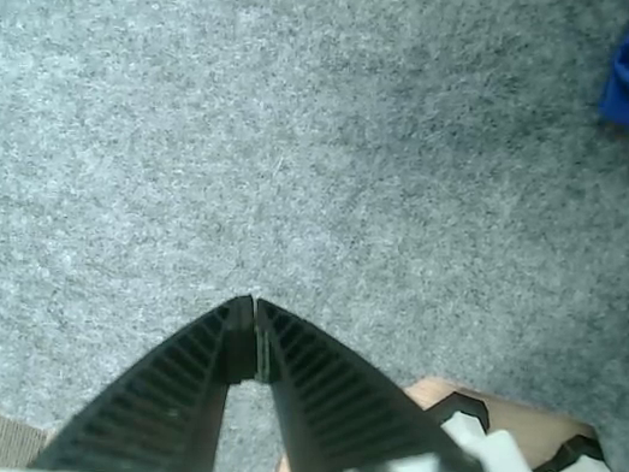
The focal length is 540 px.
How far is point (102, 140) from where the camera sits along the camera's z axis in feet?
0.653

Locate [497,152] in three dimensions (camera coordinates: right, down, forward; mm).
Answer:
(65, -30, 196)

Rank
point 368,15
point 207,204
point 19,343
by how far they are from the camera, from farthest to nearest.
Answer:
point 19,343 > point 207,204 > point 368,15

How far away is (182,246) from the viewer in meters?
0.210

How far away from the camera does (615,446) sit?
231 mm

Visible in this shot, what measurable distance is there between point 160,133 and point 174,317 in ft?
0.245

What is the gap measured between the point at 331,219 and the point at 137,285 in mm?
83

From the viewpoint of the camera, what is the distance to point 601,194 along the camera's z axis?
0.200m

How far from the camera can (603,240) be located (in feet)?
0.675

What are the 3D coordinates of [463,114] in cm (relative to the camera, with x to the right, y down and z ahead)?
(5.2, -4.2, 19.2)

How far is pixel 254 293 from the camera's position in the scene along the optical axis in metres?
0.215

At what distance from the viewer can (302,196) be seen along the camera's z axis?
0.666 feet

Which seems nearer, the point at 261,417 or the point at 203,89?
the point at 203,89

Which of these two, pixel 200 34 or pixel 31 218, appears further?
pixel 31 218

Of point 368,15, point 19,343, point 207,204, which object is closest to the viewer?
point 368,15

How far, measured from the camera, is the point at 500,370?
22.1 cm

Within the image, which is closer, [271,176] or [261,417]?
[271,176]

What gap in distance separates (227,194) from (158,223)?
0.030m

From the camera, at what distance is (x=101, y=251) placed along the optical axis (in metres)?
0.213

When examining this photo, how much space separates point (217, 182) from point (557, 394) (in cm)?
15.8

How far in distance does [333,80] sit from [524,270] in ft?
0.330

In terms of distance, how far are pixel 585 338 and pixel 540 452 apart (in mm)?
58

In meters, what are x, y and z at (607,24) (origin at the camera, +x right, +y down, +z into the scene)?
(0.097, -0.070, 0.183)
